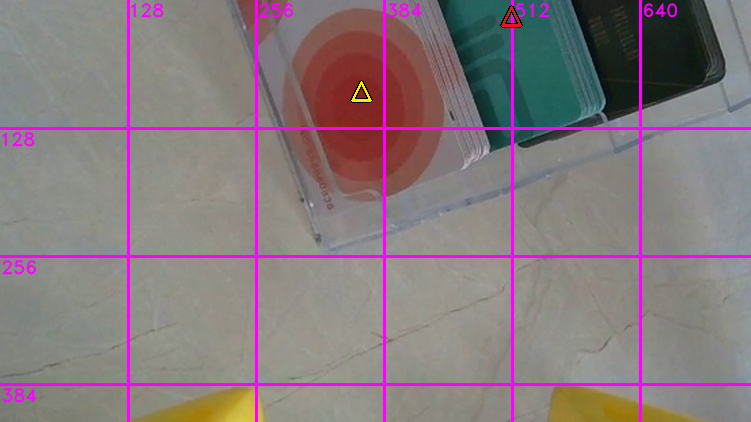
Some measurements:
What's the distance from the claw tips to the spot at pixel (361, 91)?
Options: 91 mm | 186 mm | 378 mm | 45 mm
91 mm
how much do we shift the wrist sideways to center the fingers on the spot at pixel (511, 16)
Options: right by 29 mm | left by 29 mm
right by 29 mm
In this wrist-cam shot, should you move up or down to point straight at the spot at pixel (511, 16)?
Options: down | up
up
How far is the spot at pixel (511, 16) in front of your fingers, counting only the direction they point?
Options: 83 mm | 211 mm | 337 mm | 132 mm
83 mm
